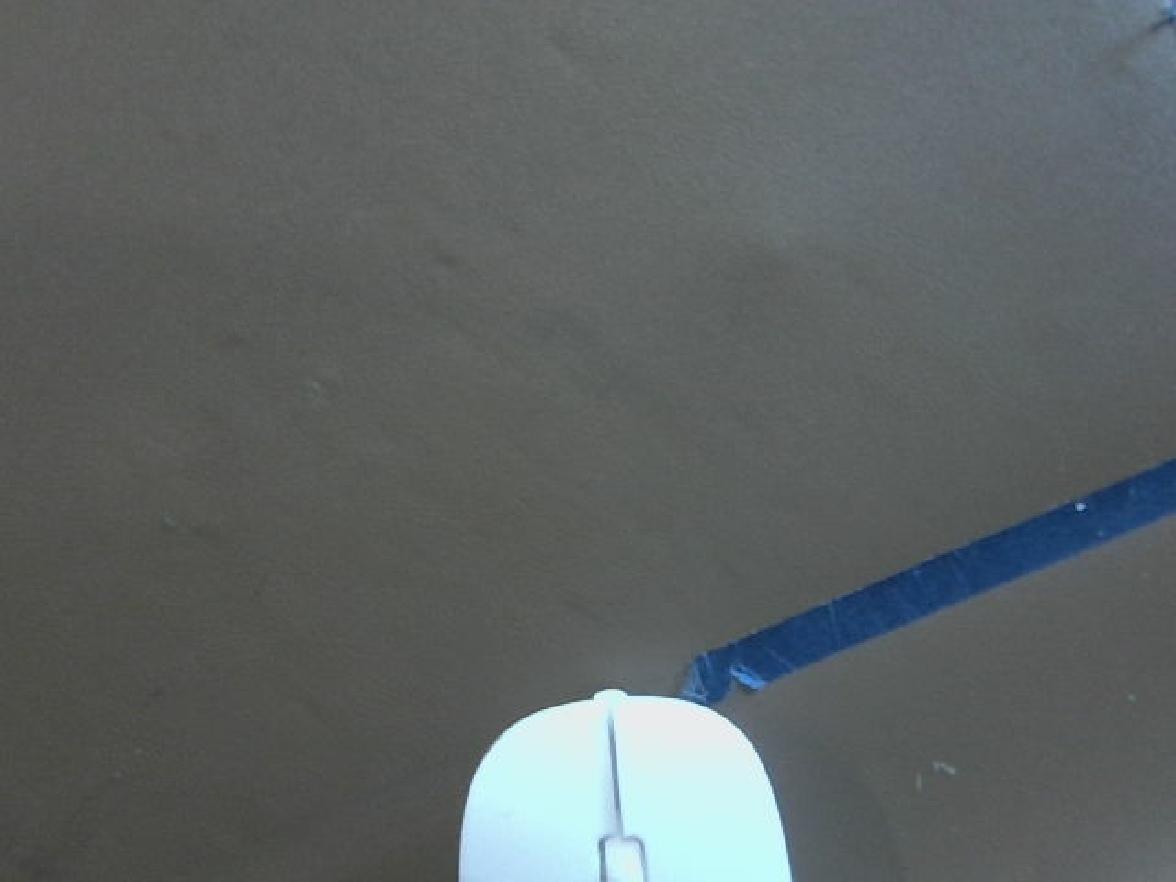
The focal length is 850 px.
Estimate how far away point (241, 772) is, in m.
0.164
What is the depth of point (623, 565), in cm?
16.3
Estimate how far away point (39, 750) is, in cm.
16.3
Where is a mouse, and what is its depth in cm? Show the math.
Location: (614, 785)
Opposite edges: (471, 785), (770, 785)
Apparent span = 770 - 471 = 299 px
True span ≈ 4.9 cm
Distance = focal length · true span / apparent span = 850 · 4.9 / 299 = 13.9 cm
